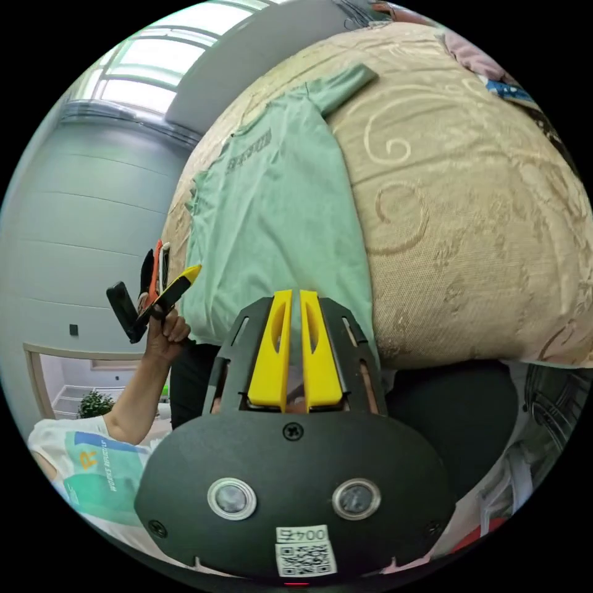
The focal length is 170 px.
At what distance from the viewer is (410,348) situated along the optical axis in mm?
134

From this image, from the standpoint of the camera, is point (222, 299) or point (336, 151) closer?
point (336, 151)

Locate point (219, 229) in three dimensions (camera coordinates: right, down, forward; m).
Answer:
(-0.182, -0.166, 0.355)

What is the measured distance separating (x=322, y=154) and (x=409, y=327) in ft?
0.80

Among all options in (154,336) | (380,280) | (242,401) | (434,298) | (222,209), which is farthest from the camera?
(222,209)

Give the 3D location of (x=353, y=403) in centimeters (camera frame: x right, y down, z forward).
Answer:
(2.1, 3.9, 5.8)

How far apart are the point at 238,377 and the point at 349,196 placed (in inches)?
7.56

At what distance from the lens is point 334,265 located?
0.17m

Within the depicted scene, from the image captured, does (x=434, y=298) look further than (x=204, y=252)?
No

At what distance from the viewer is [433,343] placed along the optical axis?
120mm

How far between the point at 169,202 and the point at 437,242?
2374 millimetres

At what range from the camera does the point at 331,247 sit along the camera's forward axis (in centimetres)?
17.3

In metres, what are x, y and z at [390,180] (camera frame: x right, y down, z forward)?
(0.097, -0.127, 0.139)

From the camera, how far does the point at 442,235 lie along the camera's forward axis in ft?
0.35

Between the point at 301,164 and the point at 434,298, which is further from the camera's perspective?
the point at 301,164

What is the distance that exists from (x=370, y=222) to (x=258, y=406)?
17.6 cm

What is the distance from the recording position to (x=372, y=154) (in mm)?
152

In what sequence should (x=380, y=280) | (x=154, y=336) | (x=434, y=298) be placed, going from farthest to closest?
1. (x=154, y=336)
2. (x=380, y=280)
3. (x=434, y=298)

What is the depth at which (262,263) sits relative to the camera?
242mm

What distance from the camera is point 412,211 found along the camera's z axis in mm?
126

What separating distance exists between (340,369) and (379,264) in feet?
0.37

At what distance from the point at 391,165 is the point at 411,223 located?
8.1 centimetres

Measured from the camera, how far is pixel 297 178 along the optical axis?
217 mm
